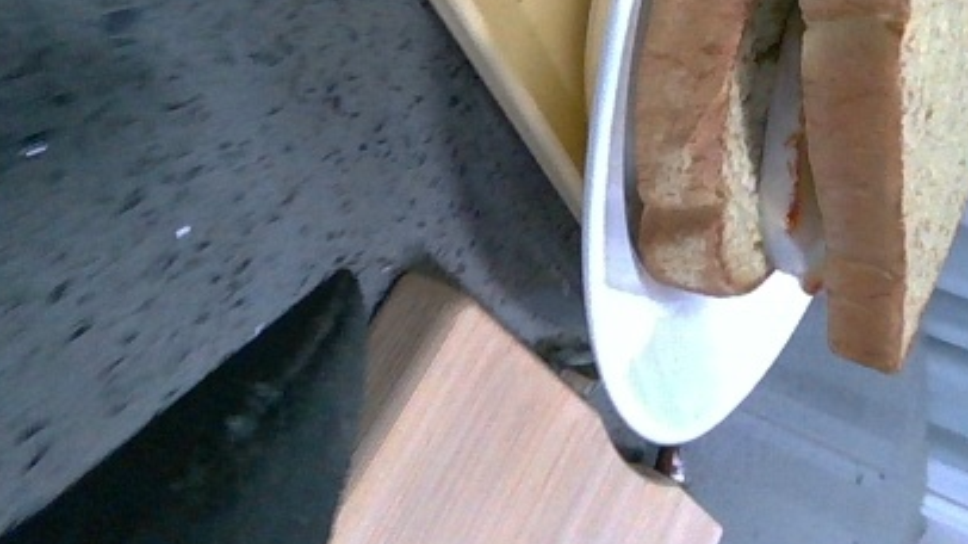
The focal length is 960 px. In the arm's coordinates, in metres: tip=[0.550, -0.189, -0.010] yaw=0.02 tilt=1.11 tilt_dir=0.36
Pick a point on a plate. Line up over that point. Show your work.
Plate: pixel (683, 356)
Where the gripper would land: (218, 200)
Offset right in the picture: about 0.098 m
Offset up in the picture: about -0.057 m
Picture right, in the arm's axes = (cos(yaw), sin(yaw)) = (cos(0.02), sin(0.02)) = (1.000, 0.020)
Picture up, in the arm's axes = (-sin(yaw), cos(yaw)) = (-0.020, 1.000)
Move = offset right * picture right + offset up * picture up = 0.098 * (1.000, 0.020) + (-0.057) * (-0.020, 1.000) = (0.099, -0.055) m
Goal = tip + move = (0.550, -0.189) + (0.099, -0.055) = (0.649, -0.244) m
Length of the move = sqrt(0.099^2 + (-0.055)^2) = 0.113 m
Lined up before the move (within 0.02 m)? 0.113 >= 0.02, so no
